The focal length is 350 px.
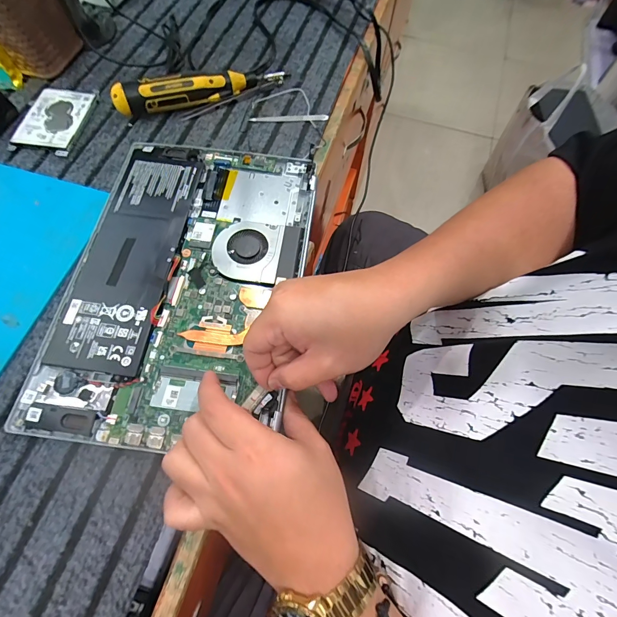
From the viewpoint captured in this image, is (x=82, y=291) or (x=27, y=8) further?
(x=27, y=8)

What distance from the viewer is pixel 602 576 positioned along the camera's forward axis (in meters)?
0.173

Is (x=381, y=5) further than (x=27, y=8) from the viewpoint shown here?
Yes

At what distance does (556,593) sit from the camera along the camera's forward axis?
18.3 centimetres

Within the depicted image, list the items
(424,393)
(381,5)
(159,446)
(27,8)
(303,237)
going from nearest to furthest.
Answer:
1. (159,446)
2. (424,393)
3. (303,237)
4. (27,8)
5. (381,5)

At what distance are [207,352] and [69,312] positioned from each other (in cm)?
13.3

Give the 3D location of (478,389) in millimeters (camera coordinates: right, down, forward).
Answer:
(137, 66, 281)

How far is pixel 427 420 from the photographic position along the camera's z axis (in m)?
0.312

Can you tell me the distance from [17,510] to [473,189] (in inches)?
61.61

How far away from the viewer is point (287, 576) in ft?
0.735

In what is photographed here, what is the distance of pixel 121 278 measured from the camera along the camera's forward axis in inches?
13.25

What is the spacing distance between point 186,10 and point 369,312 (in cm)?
58.8

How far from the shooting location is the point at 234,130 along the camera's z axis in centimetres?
43.8

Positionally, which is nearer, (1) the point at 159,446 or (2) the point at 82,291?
(1) the point at 159,446

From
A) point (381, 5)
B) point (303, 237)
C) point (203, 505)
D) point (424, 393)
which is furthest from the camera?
point (381, 5)

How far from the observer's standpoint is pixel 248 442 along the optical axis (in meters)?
0.232

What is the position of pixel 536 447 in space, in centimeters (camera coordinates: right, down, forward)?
(14.9, 9.1, 22.8)

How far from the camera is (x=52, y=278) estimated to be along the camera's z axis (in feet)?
1.148

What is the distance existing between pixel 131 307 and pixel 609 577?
1.225 feet

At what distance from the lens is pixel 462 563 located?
0.228 metres

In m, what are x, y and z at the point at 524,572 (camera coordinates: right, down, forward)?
(0.122, 0.149, 0.198)

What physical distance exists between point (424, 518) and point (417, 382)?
0.376 ft

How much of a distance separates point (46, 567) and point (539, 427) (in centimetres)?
36.7
